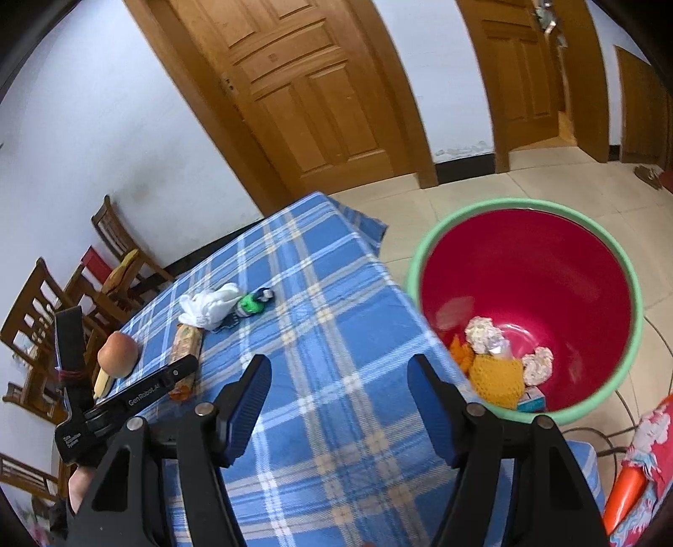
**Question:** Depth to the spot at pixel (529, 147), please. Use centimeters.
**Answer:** 111.9cm

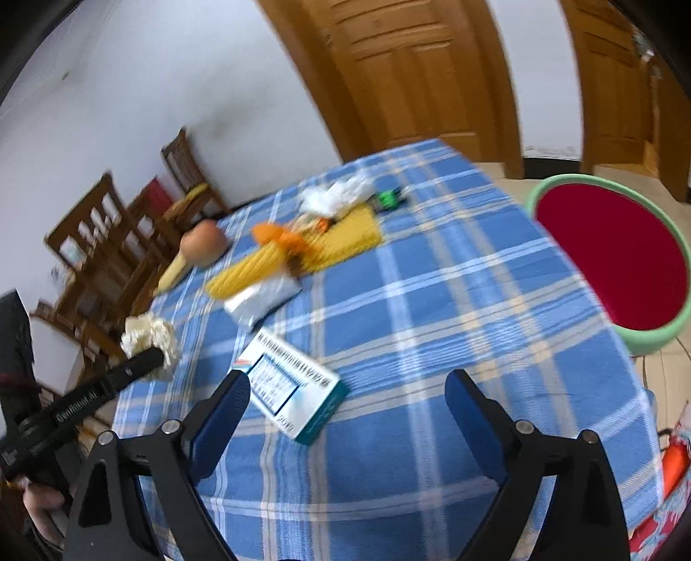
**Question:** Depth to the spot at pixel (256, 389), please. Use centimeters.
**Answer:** 17.1cm

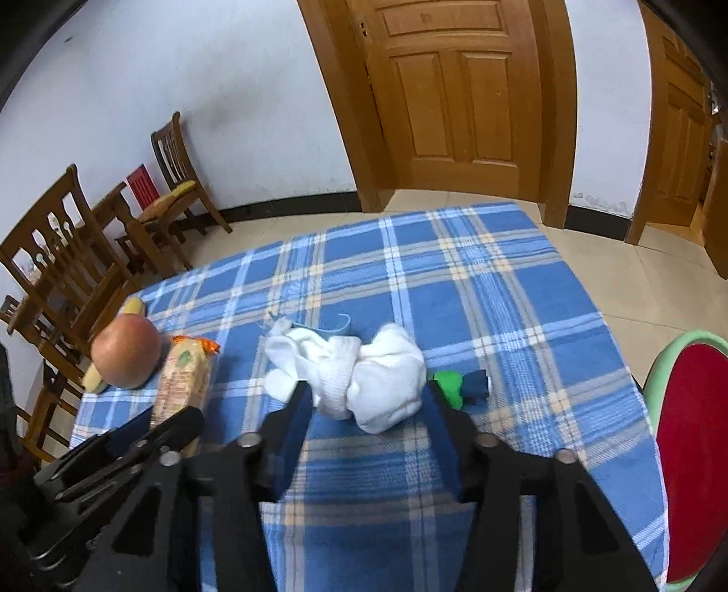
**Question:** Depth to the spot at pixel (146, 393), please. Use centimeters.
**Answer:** 19.4cm

